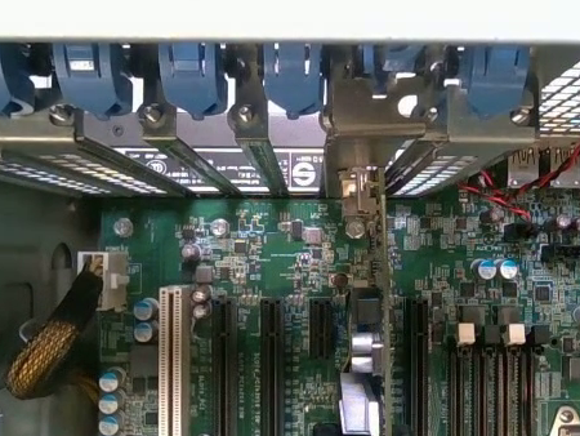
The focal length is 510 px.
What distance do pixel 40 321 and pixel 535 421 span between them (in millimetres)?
205

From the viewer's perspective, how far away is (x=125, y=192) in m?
0.21

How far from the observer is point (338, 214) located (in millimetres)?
222

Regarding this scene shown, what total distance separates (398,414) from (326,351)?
4.2 centimetres

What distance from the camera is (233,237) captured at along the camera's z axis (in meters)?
0.22

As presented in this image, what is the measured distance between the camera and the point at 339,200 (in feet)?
0.73

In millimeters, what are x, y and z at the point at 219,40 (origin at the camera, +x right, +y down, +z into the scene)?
(-10, -25, 73)

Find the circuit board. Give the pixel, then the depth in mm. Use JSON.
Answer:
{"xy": [259, 252], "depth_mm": 222}

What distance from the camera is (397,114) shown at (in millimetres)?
110

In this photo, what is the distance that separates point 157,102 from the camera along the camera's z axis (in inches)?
4.44

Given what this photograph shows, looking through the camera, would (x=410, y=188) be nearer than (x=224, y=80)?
No

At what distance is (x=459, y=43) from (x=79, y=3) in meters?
0.05

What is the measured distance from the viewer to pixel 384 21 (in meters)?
0.07

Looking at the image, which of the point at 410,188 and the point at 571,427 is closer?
the point at 410,188

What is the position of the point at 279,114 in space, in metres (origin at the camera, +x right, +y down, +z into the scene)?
(-0.002, -0.023, 0.113)

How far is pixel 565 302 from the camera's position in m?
0.21

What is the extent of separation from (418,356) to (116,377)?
0.420 ft

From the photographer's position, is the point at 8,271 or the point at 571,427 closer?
the point at 8,271
